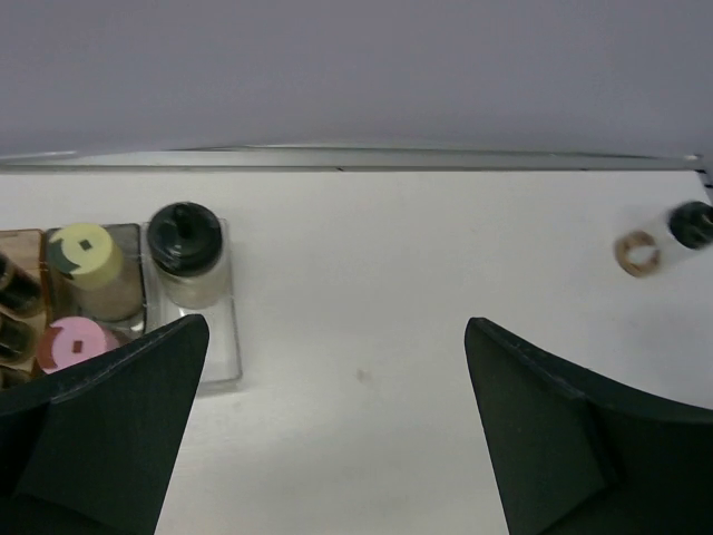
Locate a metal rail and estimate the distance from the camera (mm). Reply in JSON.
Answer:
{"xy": [357, 159], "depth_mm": 577}

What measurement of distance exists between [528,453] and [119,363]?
0.311 feet

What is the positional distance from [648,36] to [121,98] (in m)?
0.568

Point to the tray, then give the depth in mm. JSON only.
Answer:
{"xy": [228, 359], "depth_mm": 445}

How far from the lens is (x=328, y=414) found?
0.446 metres

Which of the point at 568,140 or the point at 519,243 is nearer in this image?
the point at 519,243

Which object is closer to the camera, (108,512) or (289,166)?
(108,512)

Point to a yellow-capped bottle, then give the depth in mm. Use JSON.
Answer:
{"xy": [87, 252], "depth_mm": 346}

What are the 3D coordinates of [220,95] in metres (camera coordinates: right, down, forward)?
(-0.140, -0.191, 0.460)

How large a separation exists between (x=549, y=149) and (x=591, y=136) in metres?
0.059

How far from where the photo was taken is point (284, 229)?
513mm

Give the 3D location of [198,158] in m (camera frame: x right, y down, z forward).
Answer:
(-0.187, -0.142, 0.532)

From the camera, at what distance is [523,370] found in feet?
0.323

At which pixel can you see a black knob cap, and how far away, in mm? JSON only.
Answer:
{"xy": [184, 243], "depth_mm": 362}

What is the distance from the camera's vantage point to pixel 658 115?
0.620 meters

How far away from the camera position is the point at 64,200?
469 mm

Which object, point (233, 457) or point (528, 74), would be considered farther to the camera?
point (528, 74)

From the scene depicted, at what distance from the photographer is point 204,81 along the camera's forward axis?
440 millimetres

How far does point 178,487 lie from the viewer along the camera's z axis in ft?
1.293

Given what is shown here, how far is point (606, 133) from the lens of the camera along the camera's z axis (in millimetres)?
643

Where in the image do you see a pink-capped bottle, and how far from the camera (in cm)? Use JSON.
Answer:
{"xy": [74, 341], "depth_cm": 32.0}

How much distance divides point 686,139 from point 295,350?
71.2cm
